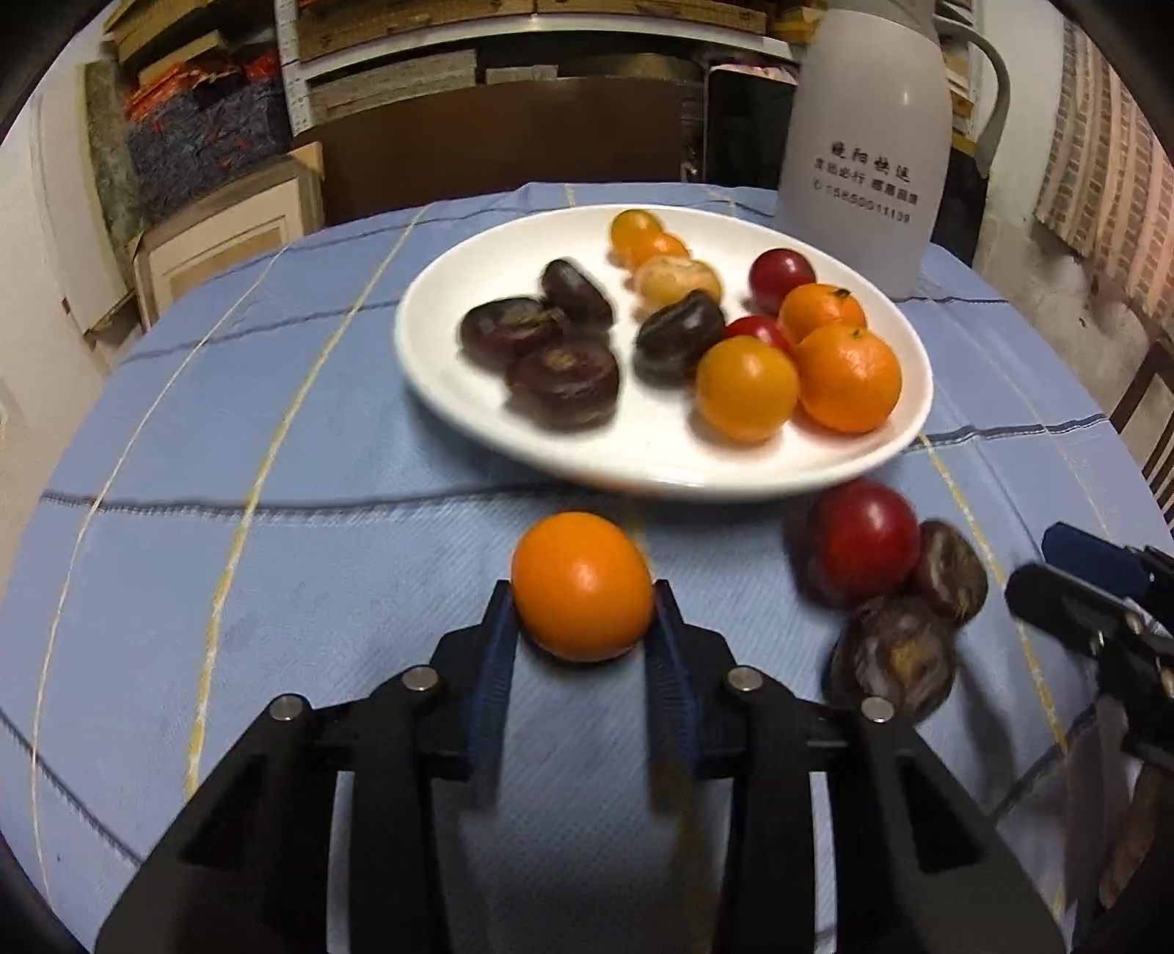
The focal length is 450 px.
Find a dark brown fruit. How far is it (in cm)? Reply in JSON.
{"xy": [569, 382], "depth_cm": 15.5}
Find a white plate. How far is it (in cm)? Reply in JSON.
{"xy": [650, 448], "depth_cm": 16.2}
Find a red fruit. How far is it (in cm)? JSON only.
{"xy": [862, 528], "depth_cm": 10.9}
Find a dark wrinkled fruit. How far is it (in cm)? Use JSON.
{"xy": [674, 339], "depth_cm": 16.3}
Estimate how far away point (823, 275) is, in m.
0.23
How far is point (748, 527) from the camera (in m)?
0.15
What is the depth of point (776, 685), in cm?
7.4
